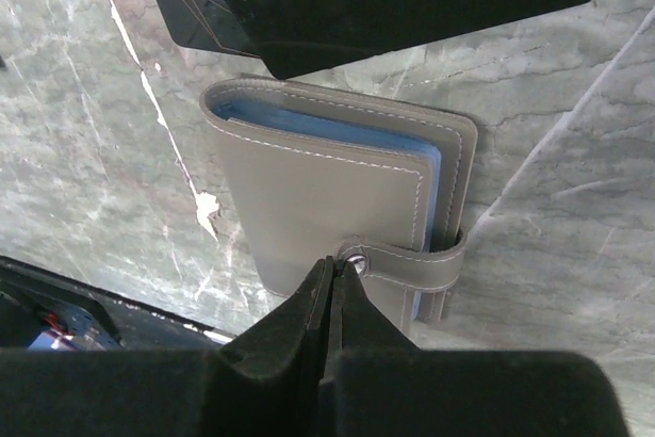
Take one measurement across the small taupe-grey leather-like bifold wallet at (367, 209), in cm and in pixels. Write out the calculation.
True size ≈ 8.0 cm
Endpoints: (228, 183), (459, 227)
Apparent size = √((459 − 228)² + (227 − 183)²) = 235 px
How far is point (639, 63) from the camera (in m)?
0.100
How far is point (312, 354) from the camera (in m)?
0.076
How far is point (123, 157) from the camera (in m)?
0.200
